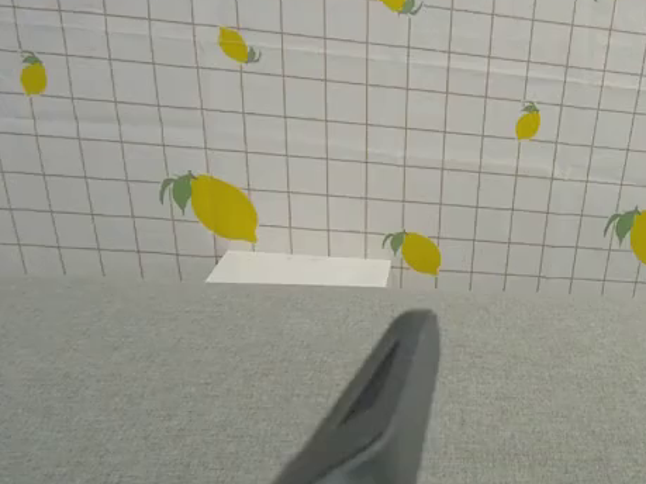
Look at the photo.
Prompt: How far back from the lens is the lemon-print grid at <286, 80>, in millimeters? Format: JSON
Response: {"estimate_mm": 930}

Prompt: Please report the distance between the lens and the spot at pixel <462, 246>. Measure in millimeters. Format: JSON
Response: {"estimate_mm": 984}

Prompt: Depth-wise, the spot at pixel <527, 372> or the spot at pixel <78, 204>: which comes first? Format: JSON
Response: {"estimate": "spot at pixel <527, 372>"}

Prompt: How far into the scene is the spot at pixel <600, 56>, counting from the camera, in millimeters? Format: JSON
Response: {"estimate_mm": 839}

